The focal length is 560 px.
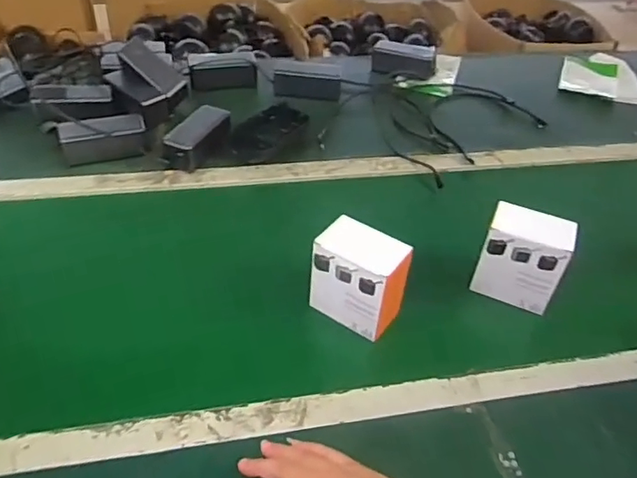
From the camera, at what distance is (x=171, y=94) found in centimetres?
101.2

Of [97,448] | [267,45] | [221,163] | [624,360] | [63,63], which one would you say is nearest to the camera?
[97,448]

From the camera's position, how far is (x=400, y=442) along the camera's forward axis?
1.923ft

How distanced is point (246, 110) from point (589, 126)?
69.6 centimetres

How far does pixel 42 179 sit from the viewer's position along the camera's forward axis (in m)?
0.876

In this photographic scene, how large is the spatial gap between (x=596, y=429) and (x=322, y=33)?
71.17 inches

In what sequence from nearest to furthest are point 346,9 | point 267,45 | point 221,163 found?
point 221,163 < point 267,45 < point 346,9

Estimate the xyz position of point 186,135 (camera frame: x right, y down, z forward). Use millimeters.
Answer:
(-214, -169, 913)

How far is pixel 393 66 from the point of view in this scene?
120.7 cm

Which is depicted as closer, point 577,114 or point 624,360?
point 624,360

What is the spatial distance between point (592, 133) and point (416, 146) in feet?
1.301

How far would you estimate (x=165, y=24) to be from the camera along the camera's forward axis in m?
2.044

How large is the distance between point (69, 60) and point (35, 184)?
356 mm

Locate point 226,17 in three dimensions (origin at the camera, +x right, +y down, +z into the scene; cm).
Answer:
(-35.5, -85.7, 217.0)

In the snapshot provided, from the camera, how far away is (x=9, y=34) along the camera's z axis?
2129mm

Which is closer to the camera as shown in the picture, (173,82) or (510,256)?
(510,256)

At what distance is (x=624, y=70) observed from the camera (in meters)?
1.236

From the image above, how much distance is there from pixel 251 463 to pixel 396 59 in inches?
36.28

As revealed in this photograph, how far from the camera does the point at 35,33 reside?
2.199 m

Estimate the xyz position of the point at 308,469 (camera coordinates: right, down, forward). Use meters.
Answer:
(-0.009, 0.214, 0.523)

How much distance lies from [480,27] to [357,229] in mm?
1806

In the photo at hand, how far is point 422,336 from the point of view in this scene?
946mm

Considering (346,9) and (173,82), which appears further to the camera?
(346,9)
